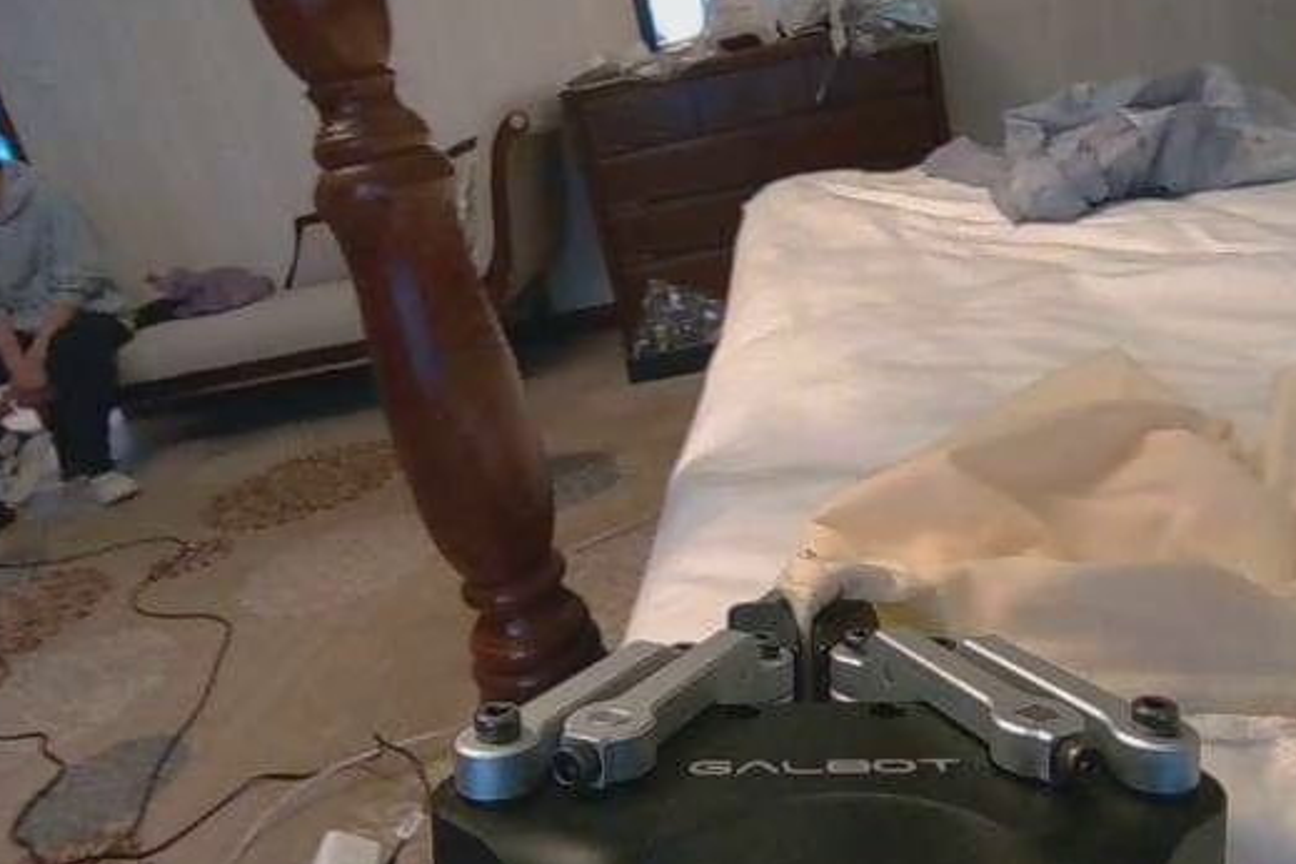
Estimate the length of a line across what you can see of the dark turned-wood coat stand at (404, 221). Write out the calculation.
Real span ~ 7.4 cm
Opposite edges: (339, 243), (451, 207)
Span in the image = sqrt((451 - 339)**2 + (243 - 207)**2) = 118 px
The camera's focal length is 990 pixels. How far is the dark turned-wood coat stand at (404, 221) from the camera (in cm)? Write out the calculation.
Distance from the camera = focal length * real span / span in the image = 990 * 7.4 / 118 = 62.1 cm
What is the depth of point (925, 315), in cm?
78.4
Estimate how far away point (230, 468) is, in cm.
303.3
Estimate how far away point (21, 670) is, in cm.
197.4
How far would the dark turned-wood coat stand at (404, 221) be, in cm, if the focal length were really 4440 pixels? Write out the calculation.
Distance from the camera = focal length * real span / span in the image = 4440 * 7.4 / 118 = 278.4 cm
